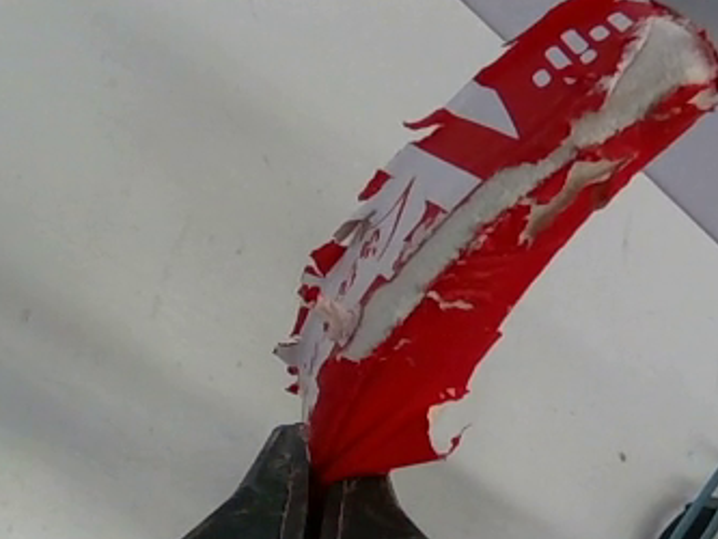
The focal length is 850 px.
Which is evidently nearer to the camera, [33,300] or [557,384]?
[33,300]

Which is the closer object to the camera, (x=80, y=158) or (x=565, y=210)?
(x=565, y=210)

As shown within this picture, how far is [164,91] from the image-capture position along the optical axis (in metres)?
0.480

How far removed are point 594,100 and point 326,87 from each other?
45.2 cm

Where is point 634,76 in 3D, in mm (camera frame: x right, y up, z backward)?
(31, 22, -98)

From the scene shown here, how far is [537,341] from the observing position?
57.6cm

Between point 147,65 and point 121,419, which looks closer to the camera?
point 121,419

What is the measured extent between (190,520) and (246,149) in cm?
21.1

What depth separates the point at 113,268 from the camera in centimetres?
43.9

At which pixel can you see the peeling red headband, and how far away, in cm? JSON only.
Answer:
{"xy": [443, 266], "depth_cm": 10.3}

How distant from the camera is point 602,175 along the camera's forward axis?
0.101 meters

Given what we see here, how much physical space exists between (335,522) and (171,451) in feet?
1.146

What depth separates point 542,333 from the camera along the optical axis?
0.579 meters

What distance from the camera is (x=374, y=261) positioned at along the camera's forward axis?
0.110 m

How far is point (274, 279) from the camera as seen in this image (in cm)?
48.6

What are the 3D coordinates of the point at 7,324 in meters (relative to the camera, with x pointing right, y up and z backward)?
(-0.169, -0.027, -0.405)

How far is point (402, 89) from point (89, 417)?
29.4 cm

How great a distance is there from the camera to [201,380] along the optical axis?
448 millimetres
